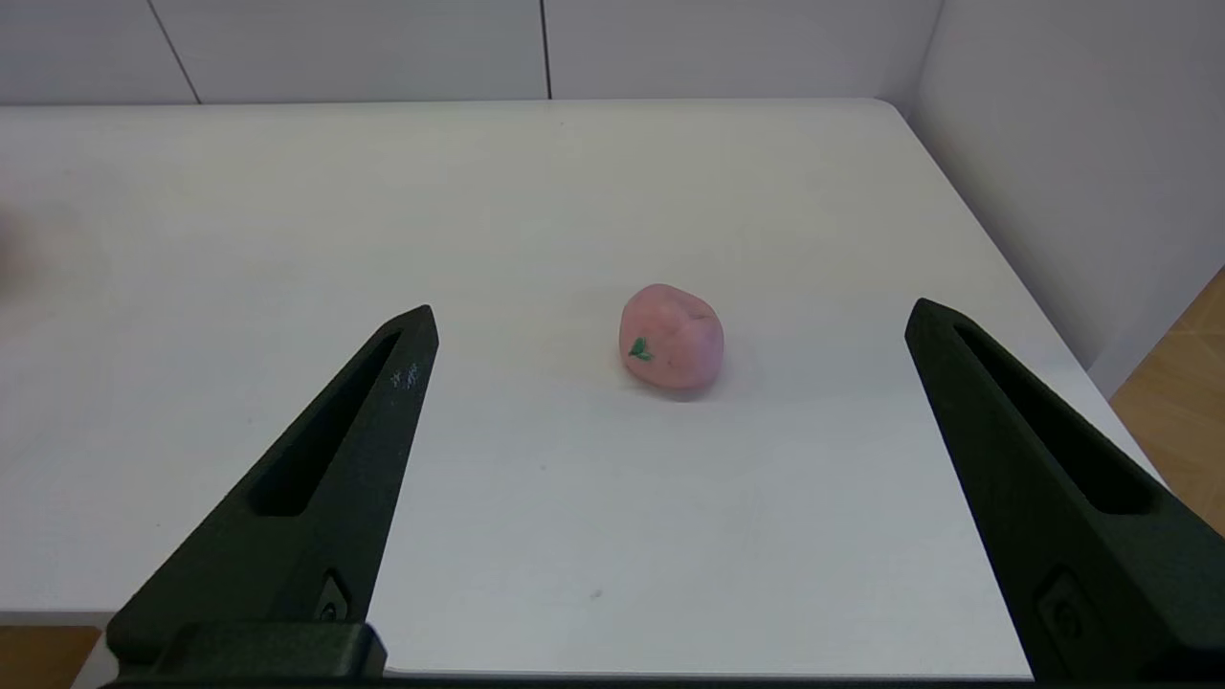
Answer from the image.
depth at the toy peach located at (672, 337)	0.315 m.
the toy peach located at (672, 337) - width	0.058 m.
